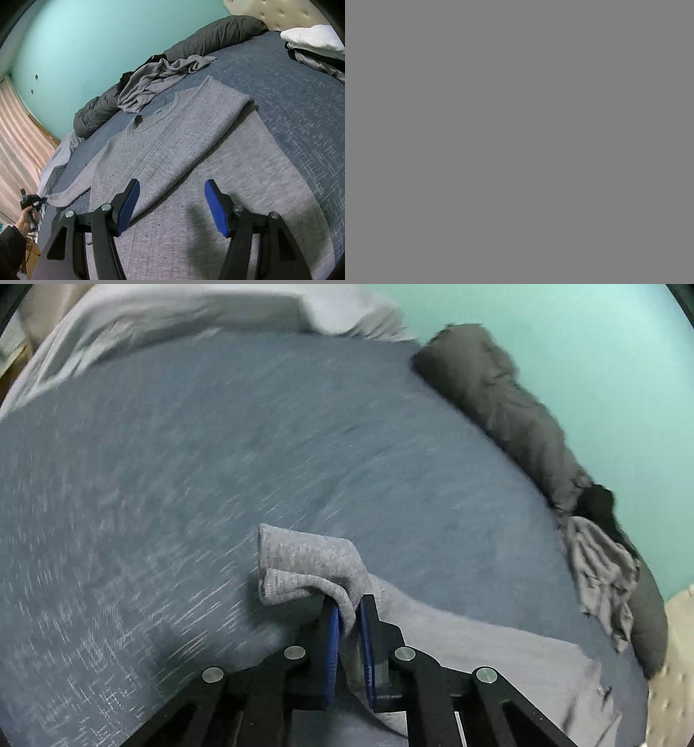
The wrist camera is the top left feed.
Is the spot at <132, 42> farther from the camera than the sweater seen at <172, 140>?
Yes
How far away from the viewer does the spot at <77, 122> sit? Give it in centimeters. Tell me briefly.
From the viewpoint of this photo, the spot at <77, 122> is 95.4 cm away.
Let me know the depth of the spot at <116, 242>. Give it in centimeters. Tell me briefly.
The spot at <116, 242> lies at roughly 18.3 cm from the camera.
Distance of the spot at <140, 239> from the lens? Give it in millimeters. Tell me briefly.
The camera is separated from the spot at <140, 239> by 165 mm.
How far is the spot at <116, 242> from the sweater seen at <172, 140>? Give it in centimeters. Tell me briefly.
The 3D distance between the spot at <116, 242> and the sweater seen at <172, 140> comes to 23.8 cm.
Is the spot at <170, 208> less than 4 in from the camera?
No
